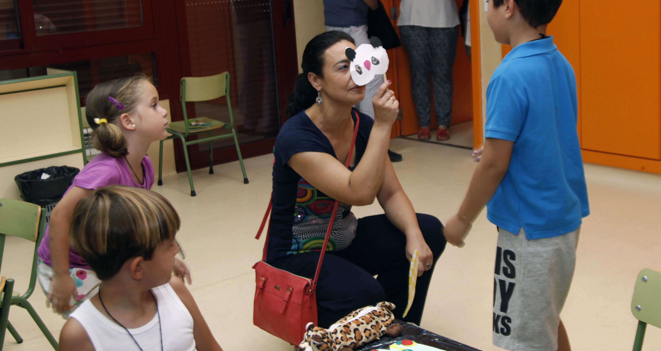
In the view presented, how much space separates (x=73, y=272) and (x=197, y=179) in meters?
3.20

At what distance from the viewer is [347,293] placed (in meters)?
2.34

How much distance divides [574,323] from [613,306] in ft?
0.77

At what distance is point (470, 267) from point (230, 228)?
1517 millimetres

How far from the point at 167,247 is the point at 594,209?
312 cm

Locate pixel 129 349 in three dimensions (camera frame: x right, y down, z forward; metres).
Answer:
(-0.43, 0.38, 1.65)

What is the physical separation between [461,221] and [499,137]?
288mm

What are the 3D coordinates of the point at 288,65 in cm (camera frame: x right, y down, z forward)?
(-33, -89, 616)

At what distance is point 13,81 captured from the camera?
446 centimetres

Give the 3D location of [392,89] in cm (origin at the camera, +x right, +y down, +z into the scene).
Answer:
(52, -72, 634)

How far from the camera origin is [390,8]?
614 centimetres

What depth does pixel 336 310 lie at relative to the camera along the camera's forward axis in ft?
7.62

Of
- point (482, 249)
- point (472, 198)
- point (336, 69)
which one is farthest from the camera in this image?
point (482, 249)

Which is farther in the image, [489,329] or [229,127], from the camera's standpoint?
[229,127]

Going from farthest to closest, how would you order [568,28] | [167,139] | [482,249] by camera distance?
[167,139]
[568,28]
[482,249]

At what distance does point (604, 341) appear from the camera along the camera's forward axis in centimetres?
273

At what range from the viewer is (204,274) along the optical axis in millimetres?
3731

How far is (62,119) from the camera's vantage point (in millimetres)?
4704

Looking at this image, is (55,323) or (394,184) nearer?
(394,184)

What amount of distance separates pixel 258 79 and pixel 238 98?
0.76ft

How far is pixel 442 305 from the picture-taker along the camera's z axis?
318cm

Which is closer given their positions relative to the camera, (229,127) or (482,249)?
(482,249)

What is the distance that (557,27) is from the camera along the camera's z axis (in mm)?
4978
